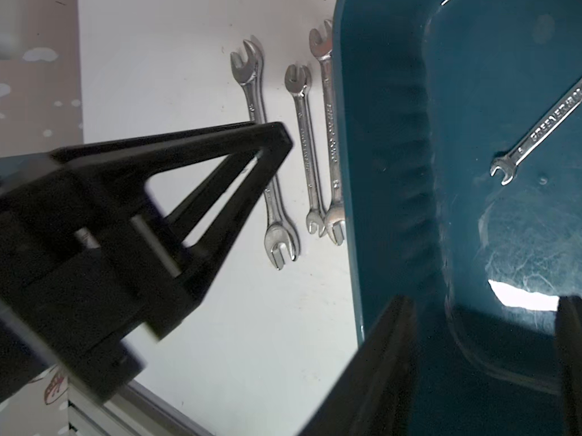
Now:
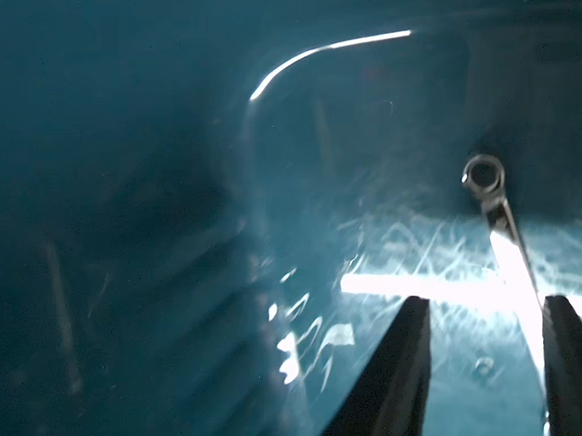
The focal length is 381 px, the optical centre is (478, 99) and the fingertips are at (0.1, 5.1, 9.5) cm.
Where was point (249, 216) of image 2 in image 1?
[425, 77]
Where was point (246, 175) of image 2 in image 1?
[424, 54]
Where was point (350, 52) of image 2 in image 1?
out of view
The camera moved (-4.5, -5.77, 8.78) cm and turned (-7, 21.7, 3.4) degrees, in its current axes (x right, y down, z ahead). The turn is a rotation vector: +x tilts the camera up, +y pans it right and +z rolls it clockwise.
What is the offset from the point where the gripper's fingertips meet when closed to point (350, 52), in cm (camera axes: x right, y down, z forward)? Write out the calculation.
Same point in image 1: out of view, so can't triangulate
Estimated depth ≈ 10.5 cm
Right of the camera = (x - centre x) · depth / focal length = (350 - 478) · 10.5 / 381 = -3.5 cm
Down from the camera = (y - centre y) · depth / focal length = (52 - 99) · 10.5 / 381 = -1.3 cm
From the fingertips = (right, down, depth) - fingertips = (-3.5, -1.3, 10.5) - (0.1, 5.1, 9.5) = (-3.6, -6.4, 1.0) cm
Would the fingertips close on that exact spot? no
